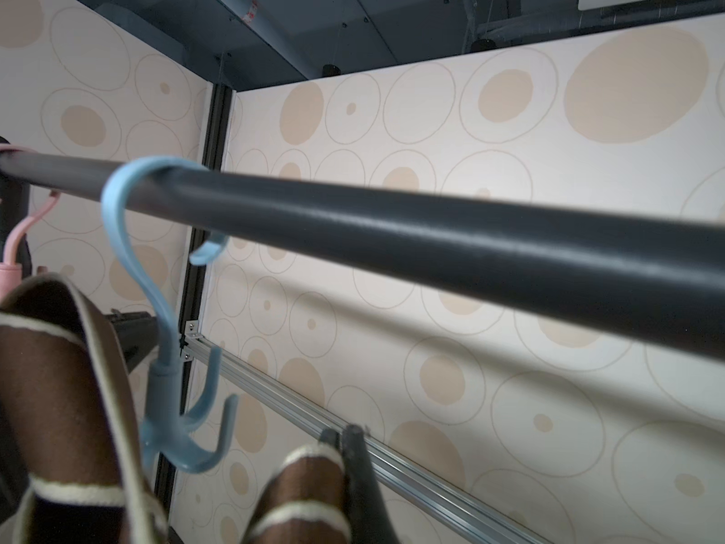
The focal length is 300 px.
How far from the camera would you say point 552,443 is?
1.131 ft

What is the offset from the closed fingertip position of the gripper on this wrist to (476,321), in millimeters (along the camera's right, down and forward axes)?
(144, 6, 289)

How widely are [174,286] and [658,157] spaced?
2.548 feet

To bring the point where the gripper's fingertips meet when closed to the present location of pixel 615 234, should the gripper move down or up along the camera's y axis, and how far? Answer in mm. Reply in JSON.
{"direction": "up", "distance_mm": 56}

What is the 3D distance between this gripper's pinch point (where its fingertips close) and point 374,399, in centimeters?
37.6

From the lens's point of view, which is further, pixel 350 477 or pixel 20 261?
pixel 20 261

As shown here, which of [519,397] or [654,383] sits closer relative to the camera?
[654,383]

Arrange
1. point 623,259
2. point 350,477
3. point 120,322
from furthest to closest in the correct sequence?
1. point 120,322
2. point 350,477
3. point 623,259

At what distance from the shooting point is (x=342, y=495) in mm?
69

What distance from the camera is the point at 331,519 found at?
6.3 cm

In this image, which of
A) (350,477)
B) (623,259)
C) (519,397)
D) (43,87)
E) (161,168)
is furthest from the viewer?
(43,87)

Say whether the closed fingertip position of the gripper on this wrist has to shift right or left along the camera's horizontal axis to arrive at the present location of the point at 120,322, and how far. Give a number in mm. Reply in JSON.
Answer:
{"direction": "left", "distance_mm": 109}

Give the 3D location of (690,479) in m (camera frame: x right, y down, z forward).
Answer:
(0.291, 0.173, 0.294)

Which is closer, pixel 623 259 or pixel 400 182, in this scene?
pixel 623 259

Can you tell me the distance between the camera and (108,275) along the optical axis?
1.720 ft

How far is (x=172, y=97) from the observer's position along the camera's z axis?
559 mm

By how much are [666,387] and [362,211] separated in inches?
15.06

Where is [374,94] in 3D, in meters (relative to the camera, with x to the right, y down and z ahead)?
(0.016, -0.250, 0.462)

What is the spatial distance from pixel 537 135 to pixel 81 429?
0.432 metres

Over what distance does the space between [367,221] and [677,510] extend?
42.3 cm

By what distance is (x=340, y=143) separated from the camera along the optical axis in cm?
49.0

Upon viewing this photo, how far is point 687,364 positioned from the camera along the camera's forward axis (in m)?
0.296

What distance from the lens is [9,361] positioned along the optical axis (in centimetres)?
8.9

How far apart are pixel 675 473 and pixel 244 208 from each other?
427 millimetres

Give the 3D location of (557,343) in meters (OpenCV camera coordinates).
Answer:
(0.208, 0.072, 0.344)

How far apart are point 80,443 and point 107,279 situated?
586 mm

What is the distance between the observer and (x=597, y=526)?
32.6 cm
